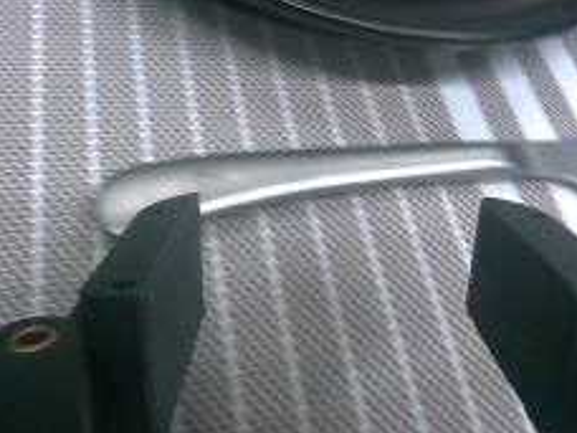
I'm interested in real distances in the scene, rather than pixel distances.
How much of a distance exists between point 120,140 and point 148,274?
0.071m

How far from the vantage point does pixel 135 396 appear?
72 mm

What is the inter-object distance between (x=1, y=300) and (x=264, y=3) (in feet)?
0.294

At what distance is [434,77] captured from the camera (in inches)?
6.72

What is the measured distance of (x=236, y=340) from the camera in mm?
118

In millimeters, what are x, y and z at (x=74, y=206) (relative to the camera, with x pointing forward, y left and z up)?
(125, 49, 2)

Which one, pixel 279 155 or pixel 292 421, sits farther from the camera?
pixel 279 155

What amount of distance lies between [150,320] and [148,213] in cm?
2.6

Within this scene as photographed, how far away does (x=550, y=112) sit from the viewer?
0.570ft

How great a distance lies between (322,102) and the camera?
0.512ft

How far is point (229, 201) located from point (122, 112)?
3.7 cm

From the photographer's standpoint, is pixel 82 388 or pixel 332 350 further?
pixel 332 350

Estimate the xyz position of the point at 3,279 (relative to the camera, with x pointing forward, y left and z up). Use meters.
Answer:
(0.114, 0.059, -0.013)

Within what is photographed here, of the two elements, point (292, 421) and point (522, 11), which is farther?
point (522, 11)

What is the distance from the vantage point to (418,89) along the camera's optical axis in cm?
16.7

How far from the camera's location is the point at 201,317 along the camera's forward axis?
116 mm

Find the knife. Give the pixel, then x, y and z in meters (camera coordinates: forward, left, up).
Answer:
(411, 170), at (0.148, -0.033, 0.012)

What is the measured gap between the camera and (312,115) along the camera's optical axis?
153mm
